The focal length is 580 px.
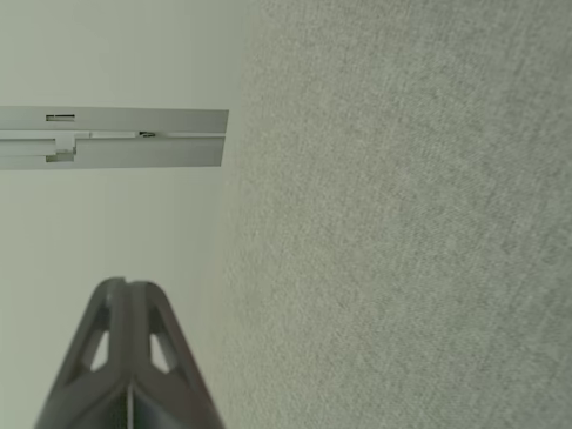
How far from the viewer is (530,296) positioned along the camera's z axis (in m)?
0.17

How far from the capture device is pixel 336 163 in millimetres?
259

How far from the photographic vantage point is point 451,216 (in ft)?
0.64

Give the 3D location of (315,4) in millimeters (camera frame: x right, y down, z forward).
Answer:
(12, -94, 281)

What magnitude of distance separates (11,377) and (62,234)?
216mm

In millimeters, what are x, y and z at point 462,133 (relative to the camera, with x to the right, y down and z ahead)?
(49, -23, 192)

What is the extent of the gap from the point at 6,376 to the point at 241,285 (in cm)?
48.8

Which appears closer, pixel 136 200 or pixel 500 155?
pixel 500 155

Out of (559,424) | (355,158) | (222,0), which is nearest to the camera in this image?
(559,424)

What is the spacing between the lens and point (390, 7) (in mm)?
225

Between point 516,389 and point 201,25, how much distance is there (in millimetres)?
552

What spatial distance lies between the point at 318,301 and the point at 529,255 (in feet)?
0.38

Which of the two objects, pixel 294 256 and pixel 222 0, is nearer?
pixel 294 256

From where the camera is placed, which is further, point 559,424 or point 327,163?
point 327,163

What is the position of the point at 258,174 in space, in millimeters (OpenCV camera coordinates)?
(-15, -23, 340)

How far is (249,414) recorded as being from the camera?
0.36m

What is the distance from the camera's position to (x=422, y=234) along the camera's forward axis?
0.681 ft

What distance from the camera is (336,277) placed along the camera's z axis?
257mm

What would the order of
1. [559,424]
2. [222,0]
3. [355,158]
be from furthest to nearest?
[222,0] → [355,158] → [559,424]

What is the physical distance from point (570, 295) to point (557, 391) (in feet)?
0.08

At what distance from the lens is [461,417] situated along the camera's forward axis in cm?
19.1

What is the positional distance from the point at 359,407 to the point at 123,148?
50.0 cm

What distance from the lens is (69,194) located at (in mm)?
654
